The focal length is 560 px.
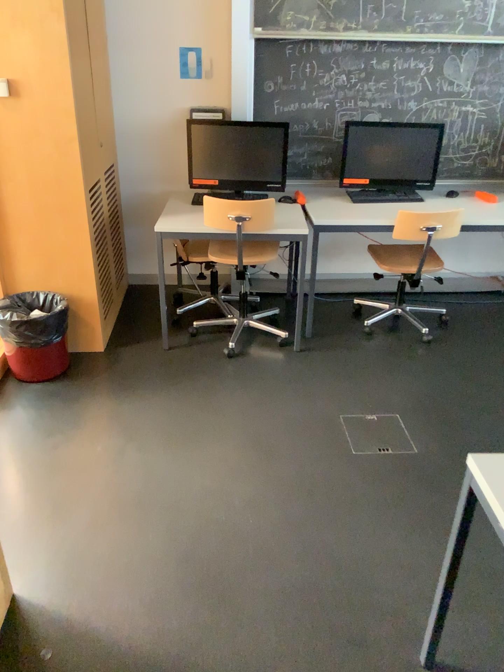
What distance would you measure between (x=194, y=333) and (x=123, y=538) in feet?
5.28

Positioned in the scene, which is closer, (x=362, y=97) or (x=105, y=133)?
(x=105, y=133)

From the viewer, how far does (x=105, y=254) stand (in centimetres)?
325

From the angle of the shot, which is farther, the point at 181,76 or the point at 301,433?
the point at 181,76

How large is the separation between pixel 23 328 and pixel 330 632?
1.96 m

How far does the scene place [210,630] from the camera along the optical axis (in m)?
1.65

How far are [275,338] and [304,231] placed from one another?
27.1 inches

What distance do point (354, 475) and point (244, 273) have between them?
2136mm

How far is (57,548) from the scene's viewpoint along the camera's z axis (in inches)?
75.0

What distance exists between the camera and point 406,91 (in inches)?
138

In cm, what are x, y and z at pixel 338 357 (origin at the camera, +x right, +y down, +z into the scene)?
(50, 16, 319)

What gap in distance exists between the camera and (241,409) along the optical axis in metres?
2.69

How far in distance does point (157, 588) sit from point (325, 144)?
9.25 feet

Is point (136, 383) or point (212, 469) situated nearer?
point (212, 469)

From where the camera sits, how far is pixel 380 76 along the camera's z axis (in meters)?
3.45

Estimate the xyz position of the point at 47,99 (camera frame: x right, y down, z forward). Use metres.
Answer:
(-0.95, -1.06, 2.59)

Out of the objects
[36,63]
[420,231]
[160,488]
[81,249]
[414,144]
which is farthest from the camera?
[414,144]

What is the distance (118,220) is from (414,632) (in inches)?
109

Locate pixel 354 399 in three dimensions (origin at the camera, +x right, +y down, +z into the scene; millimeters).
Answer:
(520, 353, 2799)

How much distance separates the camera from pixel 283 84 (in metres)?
3.47

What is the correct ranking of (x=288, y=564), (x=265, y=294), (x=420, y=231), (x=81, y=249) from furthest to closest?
(x=265, y=294), (x=420, y=231), (x=81, y=249), (x=288, y=564)

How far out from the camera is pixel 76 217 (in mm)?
2809

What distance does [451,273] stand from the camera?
4141 mm
